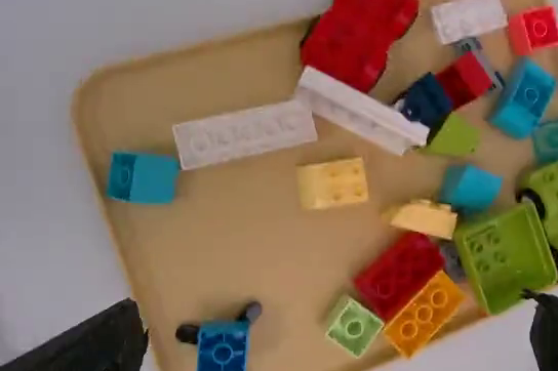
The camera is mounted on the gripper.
- Compared with the rounded yellow block @ [422, 218], which side edge of the frame is the pale yellow block @ [334, 183] farther from, right or left?
- right
- If the arm swaps the places of the rounded yellow block @ [422, 218] and the pale yellow block @ [334, 183], which way does the pale yellow block @ [334, 183] travel in the image, right or left?
- right
